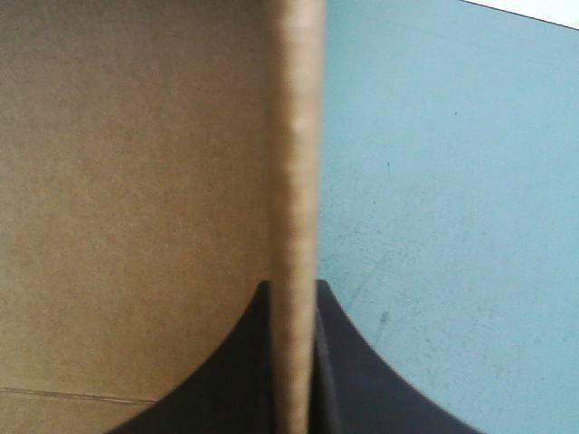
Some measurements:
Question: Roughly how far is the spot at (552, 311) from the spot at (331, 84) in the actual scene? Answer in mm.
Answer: 292 mm.

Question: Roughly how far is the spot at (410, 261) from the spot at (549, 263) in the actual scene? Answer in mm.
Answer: 120 mm.

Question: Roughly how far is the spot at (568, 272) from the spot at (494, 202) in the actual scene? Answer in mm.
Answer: 84 mm.

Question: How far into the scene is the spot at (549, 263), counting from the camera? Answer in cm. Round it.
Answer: 40 cm.

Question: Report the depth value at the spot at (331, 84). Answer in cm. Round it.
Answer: 47 cm.

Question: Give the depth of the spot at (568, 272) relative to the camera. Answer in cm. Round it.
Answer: 39 cm.

